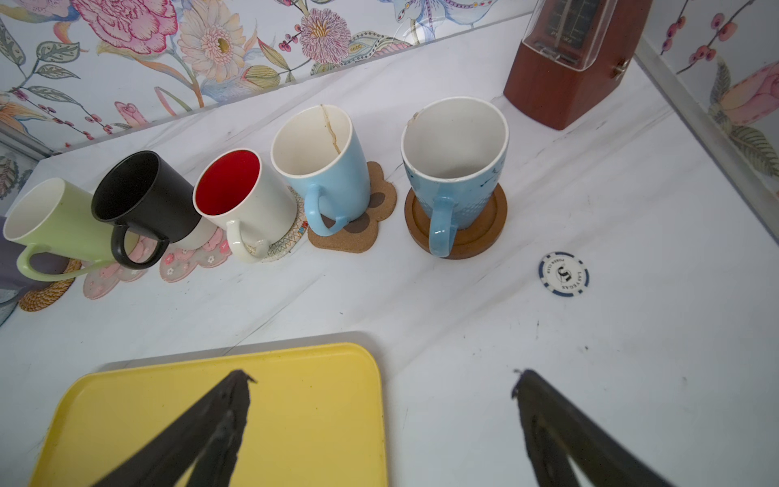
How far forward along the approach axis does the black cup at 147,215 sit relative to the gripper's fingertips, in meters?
The along-axis distance from the fingertips to the black cup at 147,215 works out to 0.218 meters.
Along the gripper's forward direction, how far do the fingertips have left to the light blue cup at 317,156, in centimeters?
The axial distance from the jaws to the light blue cup at 317,156 is 24.9 centimeters.
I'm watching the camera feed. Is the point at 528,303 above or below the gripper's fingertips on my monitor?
In the image, the point at 528,303 is above the gripper's fingertips.
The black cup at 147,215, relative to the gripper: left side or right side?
To center on the black cup at 147,215, the arm must translate left.
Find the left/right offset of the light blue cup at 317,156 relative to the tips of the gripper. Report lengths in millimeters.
In the left-right direction, the light blue cup at 317,156 is displaced from the claw by 66 millimeters left.
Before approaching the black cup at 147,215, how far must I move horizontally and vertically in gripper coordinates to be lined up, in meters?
Aligning the claw with the black cup at 147,215 in the gripper frame takes 0.254 meters left and 0.036 meters down.
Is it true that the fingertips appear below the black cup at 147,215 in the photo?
Yes.
